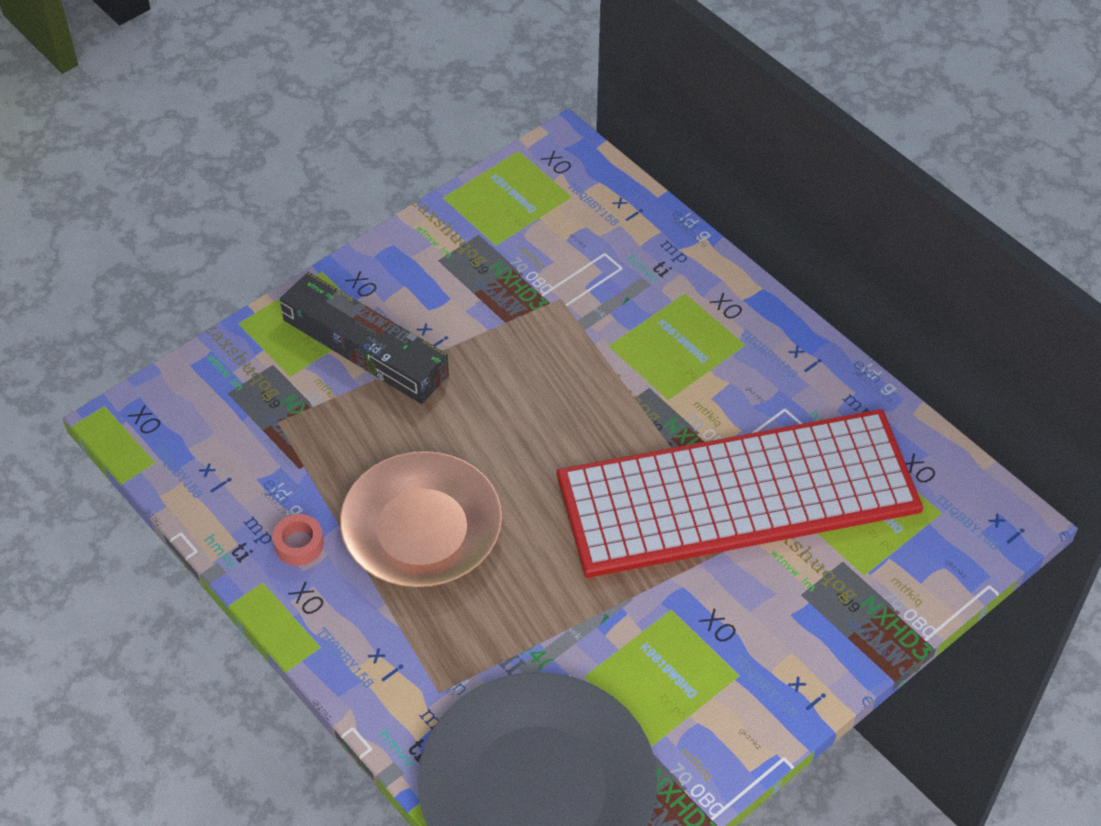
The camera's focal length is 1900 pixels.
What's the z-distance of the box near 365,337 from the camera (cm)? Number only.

205

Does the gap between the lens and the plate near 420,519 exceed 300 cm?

No.

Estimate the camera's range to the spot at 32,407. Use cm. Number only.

310

